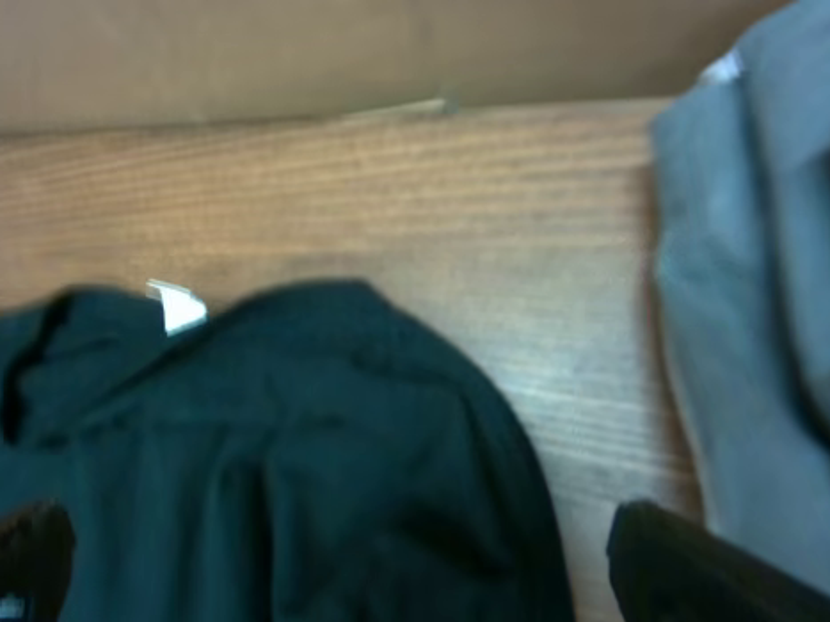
After flipping this image so top swaps with bottom, is the grey garment at [784, 143] on the right or left?
right
With the least rotation, the arm should get the grey garment at [784, 143] off the edge of the image. Should the camera yaw right or left?
left
